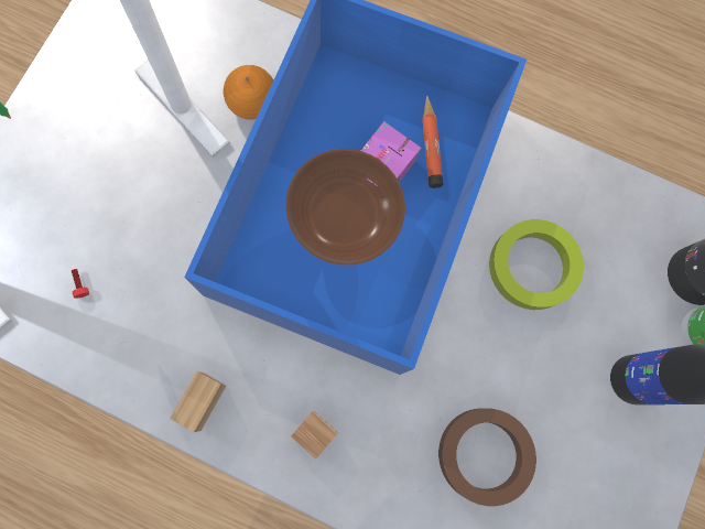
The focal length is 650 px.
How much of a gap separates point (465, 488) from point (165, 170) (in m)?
0.534

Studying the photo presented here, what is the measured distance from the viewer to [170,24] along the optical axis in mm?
880

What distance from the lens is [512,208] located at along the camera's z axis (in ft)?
2.788

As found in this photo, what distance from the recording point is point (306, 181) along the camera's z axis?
0.784 meters

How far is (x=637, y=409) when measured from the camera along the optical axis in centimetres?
80.3

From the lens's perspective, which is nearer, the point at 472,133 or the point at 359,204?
the point at 359,204

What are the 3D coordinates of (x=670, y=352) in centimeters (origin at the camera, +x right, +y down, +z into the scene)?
(33.0, 9.1, 69.6)

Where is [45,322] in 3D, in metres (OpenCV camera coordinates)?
(-0.376, 0.071, 0.786)

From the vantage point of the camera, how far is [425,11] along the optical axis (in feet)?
5.864

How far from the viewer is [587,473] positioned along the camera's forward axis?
2.572 ft

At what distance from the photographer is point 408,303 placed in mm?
813

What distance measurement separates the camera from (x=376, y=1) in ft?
5.861

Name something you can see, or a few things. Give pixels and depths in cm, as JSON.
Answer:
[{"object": "marker", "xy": [432, 147], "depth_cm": 84.0}]

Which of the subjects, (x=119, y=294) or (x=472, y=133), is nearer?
(x=119, y=294)

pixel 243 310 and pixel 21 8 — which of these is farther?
pixel 21 8

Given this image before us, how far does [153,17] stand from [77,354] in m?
0.403

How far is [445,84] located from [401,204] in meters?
0.196

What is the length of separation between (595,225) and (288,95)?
1.390 feet
